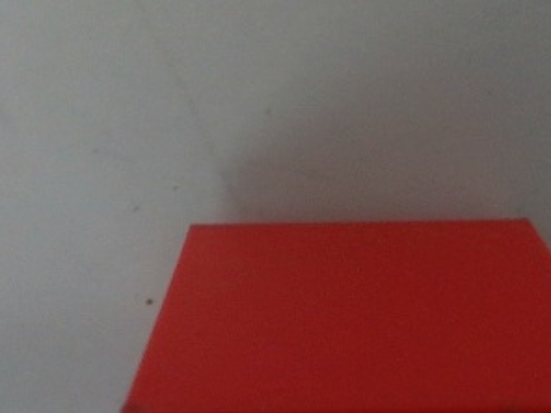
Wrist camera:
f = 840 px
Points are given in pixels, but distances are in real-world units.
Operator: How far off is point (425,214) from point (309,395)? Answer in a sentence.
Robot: The distance is about 1.9 inches.
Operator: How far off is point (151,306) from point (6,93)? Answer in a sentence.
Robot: The distance is about 1.4 inches.
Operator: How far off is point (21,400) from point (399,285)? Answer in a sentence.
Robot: The distance is about 2.6 inches.
